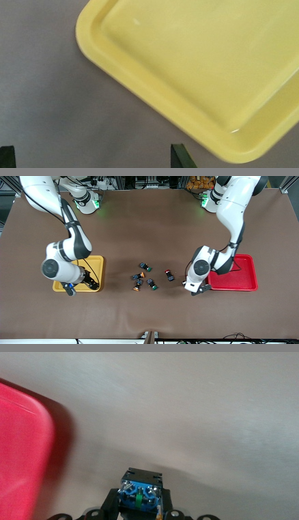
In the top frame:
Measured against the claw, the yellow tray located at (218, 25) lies right.
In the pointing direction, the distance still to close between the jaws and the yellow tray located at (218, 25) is 5.4 inches.
